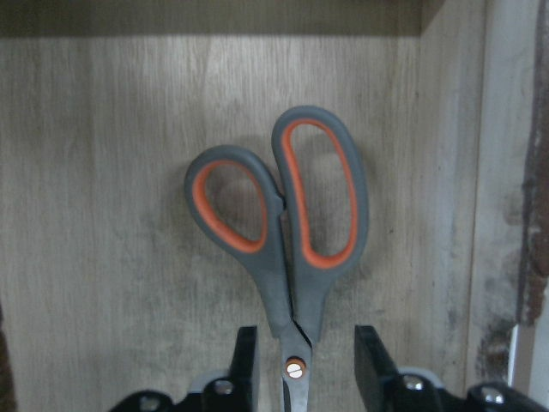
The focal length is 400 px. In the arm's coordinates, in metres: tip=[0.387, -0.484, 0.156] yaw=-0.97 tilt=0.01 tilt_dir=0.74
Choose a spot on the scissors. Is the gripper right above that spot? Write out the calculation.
Scissors: at (294, 318)
Spot straight below the gripper: (301, 316)
Offset right in the picture ≈ -0.004 m
Offset up in the picture ≈ -0.001 m
Picture right, in the arm's axes = (cos(yaw), sin(yaw)) = (cos(-0.97), sin(-0.97)) = (0.565, -0.825)
Picture up, in the arm's axes = (-sin(yaw), cos(yaw)) = (0.825, 0.565)
Move = offset right · picture right + offset up · picture up = -0.004 · (0.565, -0.825) + (-0.001) · (0.825, 0.565) = (-0.003, 0.003) m
Target = tip + move = (0.387, -0.484) + (-0.003, 0.003) = (0.384, -0.481) m
Distance to move = √((-0.003)² + 0.003²) = 0.004 m
Lined up (within 0.02 m)? 0.004 < 0.02, so yes
